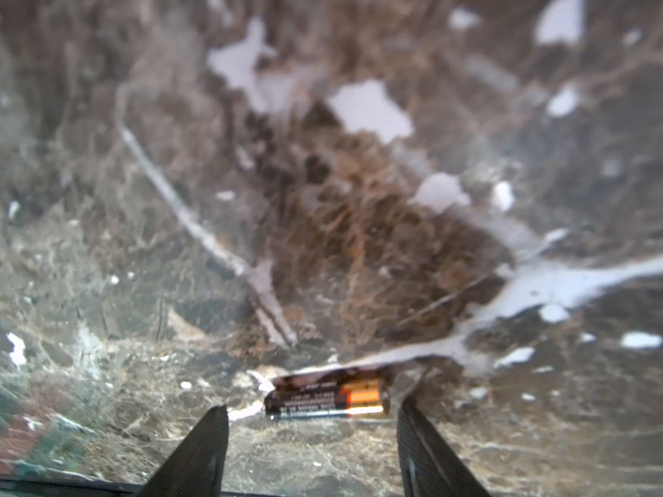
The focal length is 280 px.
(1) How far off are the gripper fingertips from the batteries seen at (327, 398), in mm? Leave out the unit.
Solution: 12
